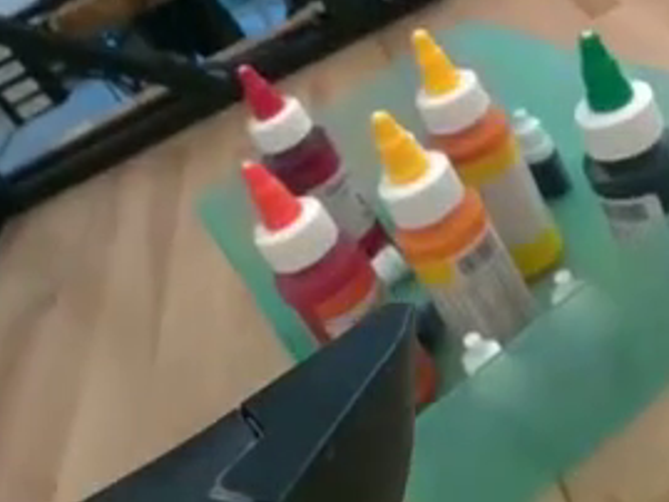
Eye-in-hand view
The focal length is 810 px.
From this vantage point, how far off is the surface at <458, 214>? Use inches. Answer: 11.0 inches
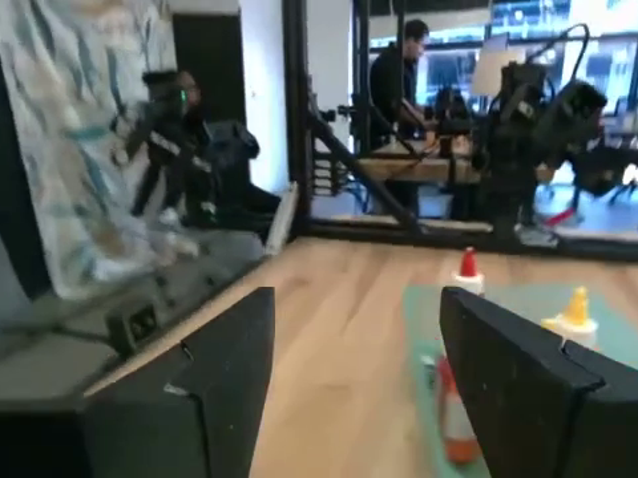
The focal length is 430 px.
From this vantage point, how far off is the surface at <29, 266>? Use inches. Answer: 86.7 inches
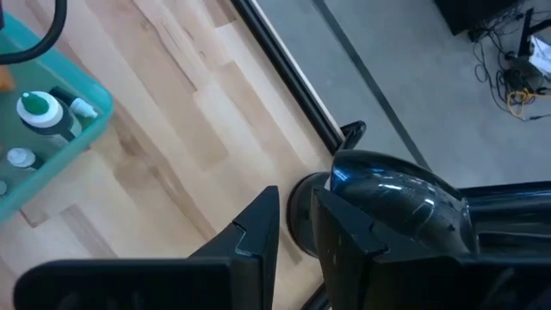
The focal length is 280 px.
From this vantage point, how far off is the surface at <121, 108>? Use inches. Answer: 13.3 inches
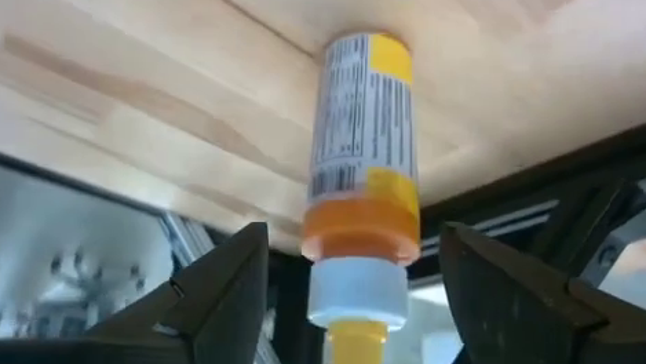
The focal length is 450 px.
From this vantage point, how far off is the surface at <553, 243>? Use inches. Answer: 7.9 inches
